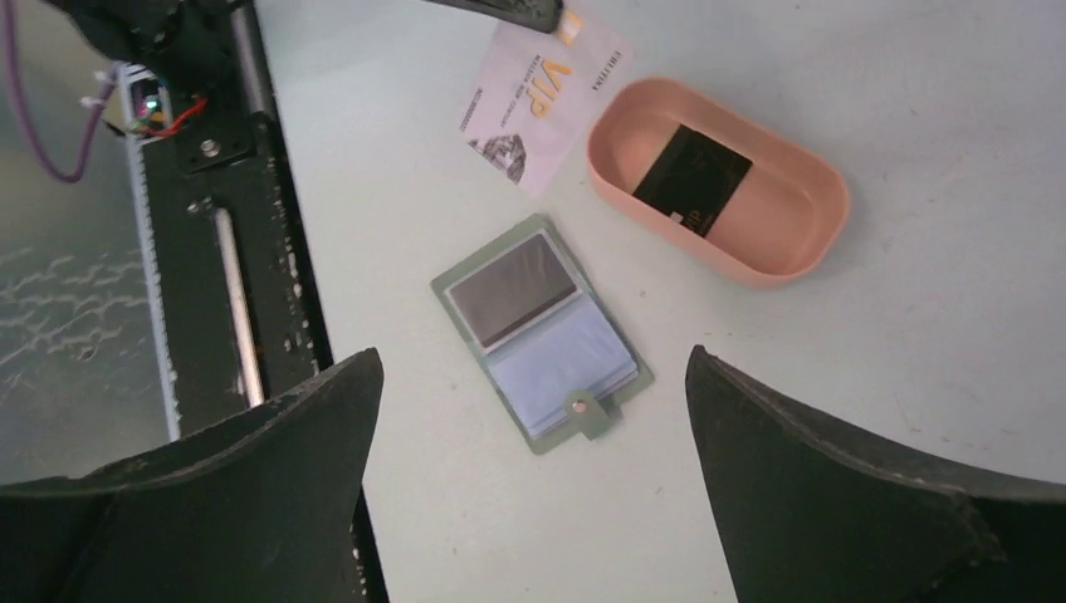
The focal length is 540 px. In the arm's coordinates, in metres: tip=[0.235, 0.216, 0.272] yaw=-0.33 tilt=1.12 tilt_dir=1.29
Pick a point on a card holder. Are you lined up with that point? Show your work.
Card holder: at (565, 367)
Spot straight below the gripper: (566, 401)
Error right in the picture ≈ -0.001 m
Error up in the picture ≈ 0.025 m
Picture right, in the arm's axes = (cos(yaw), sin(yaw)) = (cos(-0.33), sin(-0.33)) = (0.946, -0.324)
Picture up, in the arm's axes = (-sin(yaw), cos(yaw)) = (0.324, 0.946)
Move = error right × picture right + error up × picture up = -0.001 × (0.946, -0.324) + 0.025 × (0.324, 0.946) = (0.007, 0.024) m
New position = tip + move = (0.235, 0.216) + (0.007, 0.024) = (0.242, 0.240) m
Distance to move = √(0.007² + 0.024²) = 0.025 m
Lined up (within 0.02 m)? 0.025 ≥ 0.02, so no
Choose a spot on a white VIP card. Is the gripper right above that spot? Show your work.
White VIP card: at (549, 78)
Spot straight below the gripper: (566, 401)
Error right in the picture ≈ 0.003 m
Error up in the picture ≈ 0.121 m
Picture right, in the arm's axes = (cos(yaw), sin(yaw)) = (cos(-0.33), sin(-0.33)) = (0.946, -0.324)
Picture up, in the arm's axes = (-sin(yaw), cos(yaw)) = (0.324, 0.946)
Move = error right × picture right + error up × picture up = 0.003 × (0.946, -0.324) + 0.121 × (0.324, 0.946) = (0.042, 0.113) m
New position = tip + move = (0.235, 0.216) + (0.042, 0.113) = (0.277, 0.329) m
Distance to move = √(0.042² + 0.113²) = 0.121 m
Lined up (within 0.02 m)? 0.121 ≥ 0.02, so no
